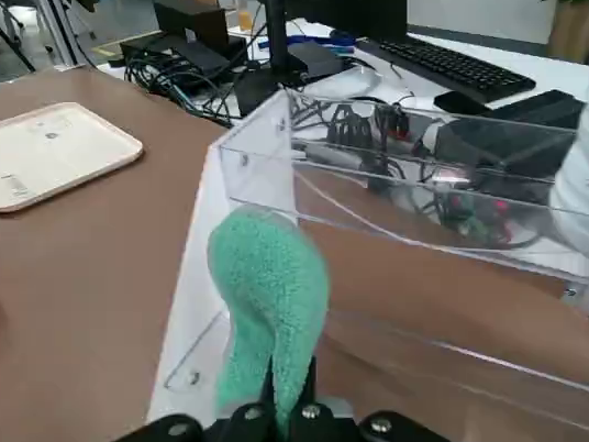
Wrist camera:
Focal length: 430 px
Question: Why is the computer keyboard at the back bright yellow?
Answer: The keyboard is not yellow; it is black.

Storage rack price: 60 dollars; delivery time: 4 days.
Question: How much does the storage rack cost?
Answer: The storage rack costs 60 dollars.

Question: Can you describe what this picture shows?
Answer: A gripper holds a green cloth in front of a clear plastic organizer on a brown-topped table, with a tray to the left and a keyboard and tangled cables behind.

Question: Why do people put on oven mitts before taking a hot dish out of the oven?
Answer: Oven mitts protect their hands from being burned by the heat.

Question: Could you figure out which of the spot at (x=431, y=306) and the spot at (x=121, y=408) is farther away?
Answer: The spot at (x=431, y=306)

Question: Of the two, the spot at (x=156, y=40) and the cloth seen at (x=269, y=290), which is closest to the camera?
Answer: The cloth seen at (x=269, y=290)

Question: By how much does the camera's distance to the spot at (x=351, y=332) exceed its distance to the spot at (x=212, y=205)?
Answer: 163mm

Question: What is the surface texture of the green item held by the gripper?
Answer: Soft and fuzzy

